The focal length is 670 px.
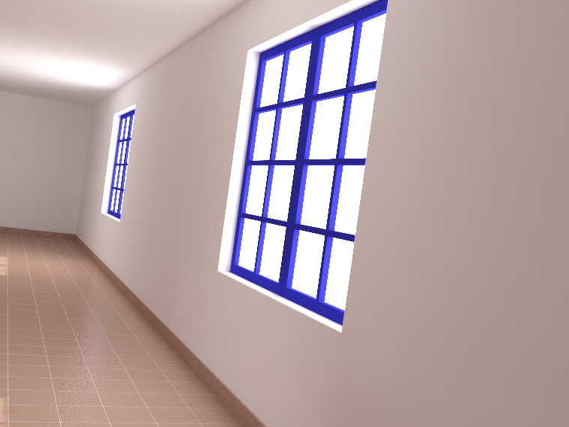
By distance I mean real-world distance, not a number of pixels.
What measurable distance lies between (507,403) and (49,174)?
37.3 feet

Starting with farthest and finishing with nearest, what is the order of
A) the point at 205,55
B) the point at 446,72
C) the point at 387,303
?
the point at 205,55 → the point at 387,303 → the point at 446,72

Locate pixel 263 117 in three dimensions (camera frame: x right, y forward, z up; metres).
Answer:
(-0.14, 4.34, 0.62)

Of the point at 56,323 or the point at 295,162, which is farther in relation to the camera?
the point at 56,323

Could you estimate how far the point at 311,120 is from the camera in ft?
11.4

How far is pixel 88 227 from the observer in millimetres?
10667

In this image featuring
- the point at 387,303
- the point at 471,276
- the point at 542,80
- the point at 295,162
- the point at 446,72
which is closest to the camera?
the point at 542,80

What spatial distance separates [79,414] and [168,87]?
3.73 m

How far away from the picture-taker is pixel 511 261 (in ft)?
6.24

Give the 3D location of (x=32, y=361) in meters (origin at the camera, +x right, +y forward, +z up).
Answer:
(-1.58, 4.11, -0.93)

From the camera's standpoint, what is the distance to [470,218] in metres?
2.08

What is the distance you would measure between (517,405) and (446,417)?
0.31 m

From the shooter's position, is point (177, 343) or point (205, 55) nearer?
point (177, 343)

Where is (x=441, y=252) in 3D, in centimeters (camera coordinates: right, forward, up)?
(51, 219, -13)

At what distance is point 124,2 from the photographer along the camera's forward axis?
482 centimetres

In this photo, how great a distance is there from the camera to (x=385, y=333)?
2.43m

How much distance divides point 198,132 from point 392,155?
2.83 m

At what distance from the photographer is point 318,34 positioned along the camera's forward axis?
3500 millimetres

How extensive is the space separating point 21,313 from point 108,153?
4.46 meters

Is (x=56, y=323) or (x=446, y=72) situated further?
(x=56, y=323)

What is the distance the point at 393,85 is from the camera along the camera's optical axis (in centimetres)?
259

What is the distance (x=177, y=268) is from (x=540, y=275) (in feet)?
12.3

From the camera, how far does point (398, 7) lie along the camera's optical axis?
8.60 ft
